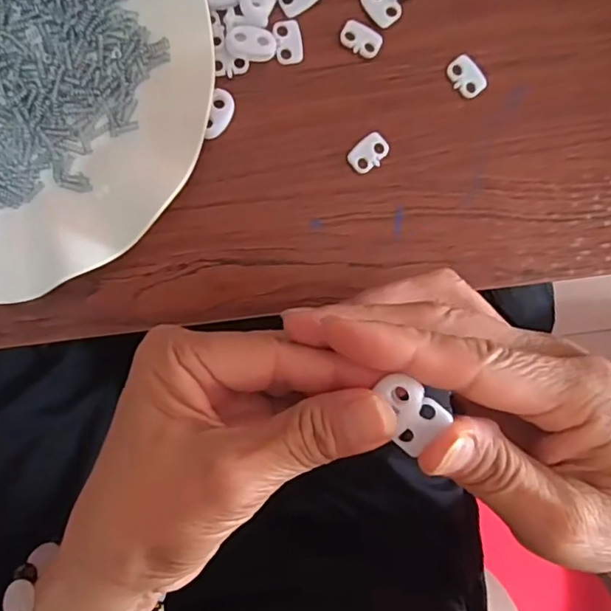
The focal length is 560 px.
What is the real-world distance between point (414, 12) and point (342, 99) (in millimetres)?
50

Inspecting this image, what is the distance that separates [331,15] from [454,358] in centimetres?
17.9

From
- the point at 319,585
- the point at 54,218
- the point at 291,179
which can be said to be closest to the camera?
the point at 54,218

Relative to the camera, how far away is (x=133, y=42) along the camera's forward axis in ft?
0.791

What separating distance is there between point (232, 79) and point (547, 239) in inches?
6.60

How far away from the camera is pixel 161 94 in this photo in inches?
9.52

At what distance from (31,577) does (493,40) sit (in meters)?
0.302

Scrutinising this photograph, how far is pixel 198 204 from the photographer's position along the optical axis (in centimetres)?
26.0

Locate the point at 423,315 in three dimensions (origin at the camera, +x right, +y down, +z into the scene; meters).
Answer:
(0.037, 0.004, 0.192)

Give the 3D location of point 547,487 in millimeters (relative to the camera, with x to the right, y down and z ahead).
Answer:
(75, 58, 184)

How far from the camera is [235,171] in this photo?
26.4 centimetres

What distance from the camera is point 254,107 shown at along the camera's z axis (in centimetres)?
26.3

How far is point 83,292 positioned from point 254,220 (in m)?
0.087

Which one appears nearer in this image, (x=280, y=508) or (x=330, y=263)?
(x=330, y=263)

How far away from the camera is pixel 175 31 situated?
0.239 metres

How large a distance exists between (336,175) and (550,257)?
111 mm

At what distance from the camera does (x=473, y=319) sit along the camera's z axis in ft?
0.649

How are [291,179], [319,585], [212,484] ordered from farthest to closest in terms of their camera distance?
[319,585]
[291,179]
[212,484]

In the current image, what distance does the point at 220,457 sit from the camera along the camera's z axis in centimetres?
16.4

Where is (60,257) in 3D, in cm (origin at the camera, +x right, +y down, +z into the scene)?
(-10.5, -2.0, 22.7)

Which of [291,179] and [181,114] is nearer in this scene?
[181,114]

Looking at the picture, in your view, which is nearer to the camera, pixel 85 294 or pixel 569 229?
pixel 85 294

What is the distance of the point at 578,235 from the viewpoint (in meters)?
0.291
